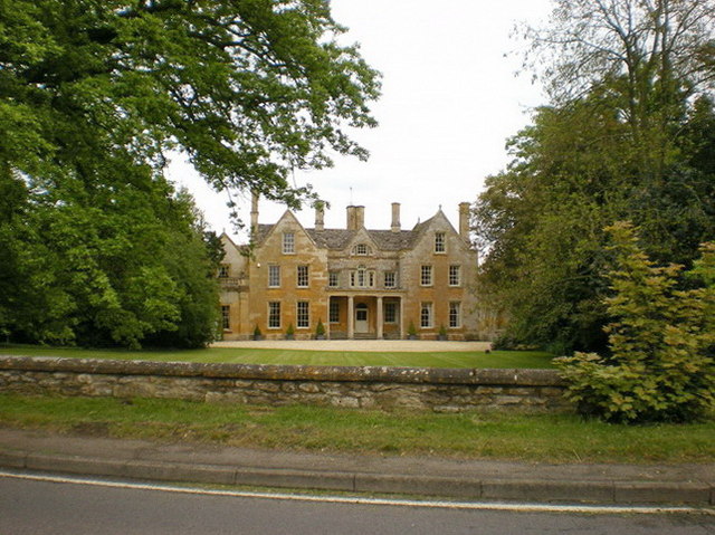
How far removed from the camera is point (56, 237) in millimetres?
8180

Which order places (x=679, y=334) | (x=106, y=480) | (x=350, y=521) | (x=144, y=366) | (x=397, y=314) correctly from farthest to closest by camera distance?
(x=397, y=314) → (x=144, y=366) → (x=679, y=334) → (x=106, y=480) → (x=350, y=521)

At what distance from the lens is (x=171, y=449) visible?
6887 mm

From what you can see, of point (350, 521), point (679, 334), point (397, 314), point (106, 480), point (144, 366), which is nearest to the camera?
point (350, 521)

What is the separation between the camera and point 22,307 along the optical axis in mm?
9758

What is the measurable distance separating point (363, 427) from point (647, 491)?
3.50m

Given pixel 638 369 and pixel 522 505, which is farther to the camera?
pixel 638 369

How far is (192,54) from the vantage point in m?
10.6

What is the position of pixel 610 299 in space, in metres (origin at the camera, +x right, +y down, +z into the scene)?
(3.65, 0.47, 7.91)

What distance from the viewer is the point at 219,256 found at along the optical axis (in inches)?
1805

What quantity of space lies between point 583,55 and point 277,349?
78.5 ft

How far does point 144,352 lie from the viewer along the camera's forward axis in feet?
97.3

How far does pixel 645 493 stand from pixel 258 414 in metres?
5.11

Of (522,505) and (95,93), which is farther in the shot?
(95,93)

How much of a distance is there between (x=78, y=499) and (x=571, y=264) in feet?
38.0

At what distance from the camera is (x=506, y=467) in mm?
6172

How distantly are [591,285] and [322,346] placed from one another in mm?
23410

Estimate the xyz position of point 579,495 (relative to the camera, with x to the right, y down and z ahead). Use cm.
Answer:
(225, 231, 556)

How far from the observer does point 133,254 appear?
30.5 feet

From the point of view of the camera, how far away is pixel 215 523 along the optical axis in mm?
4828

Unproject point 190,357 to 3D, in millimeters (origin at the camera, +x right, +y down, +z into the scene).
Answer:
(-7681, 4162, 25188)

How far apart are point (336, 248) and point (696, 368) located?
143 feet

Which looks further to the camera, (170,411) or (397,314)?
(397,314)
